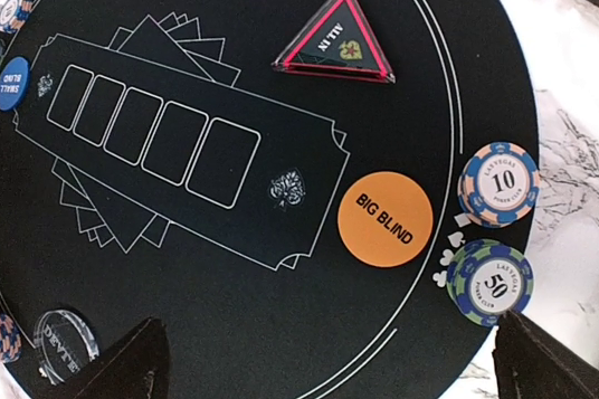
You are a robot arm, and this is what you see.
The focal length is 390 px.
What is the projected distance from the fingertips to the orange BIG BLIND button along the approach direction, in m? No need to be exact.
About 0.10 meters.
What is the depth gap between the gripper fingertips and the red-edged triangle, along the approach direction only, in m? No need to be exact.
About 0.16 meters.
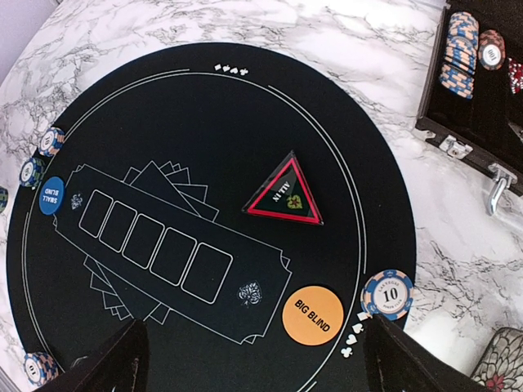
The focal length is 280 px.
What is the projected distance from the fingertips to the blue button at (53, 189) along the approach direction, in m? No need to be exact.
About 0.20 meters.
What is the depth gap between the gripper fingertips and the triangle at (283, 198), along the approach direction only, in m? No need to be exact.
About 0.15 meters.
